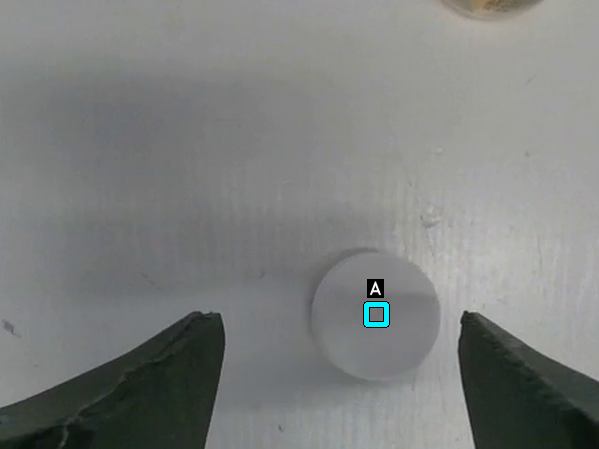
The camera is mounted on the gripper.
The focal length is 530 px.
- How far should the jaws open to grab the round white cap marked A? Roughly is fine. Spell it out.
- Forty-four millimetres.
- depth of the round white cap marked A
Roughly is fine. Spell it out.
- One hundred seventy-five millimetres.
